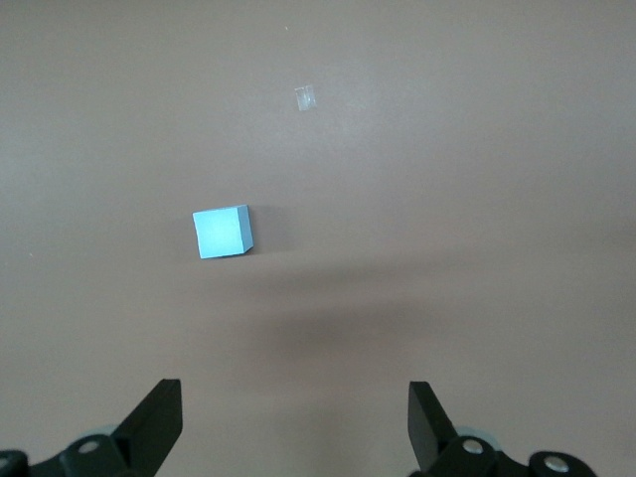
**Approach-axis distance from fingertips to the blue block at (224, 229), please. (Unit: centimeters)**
About 33.7cm.

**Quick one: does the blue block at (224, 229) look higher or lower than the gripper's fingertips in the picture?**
Higher.

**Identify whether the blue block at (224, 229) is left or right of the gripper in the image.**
Left.

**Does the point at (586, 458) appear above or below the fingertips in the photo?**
Below.

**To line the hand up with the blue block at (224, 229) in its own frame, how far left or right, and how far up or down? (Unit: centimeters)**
11.5cm left, then 5.1cm up.

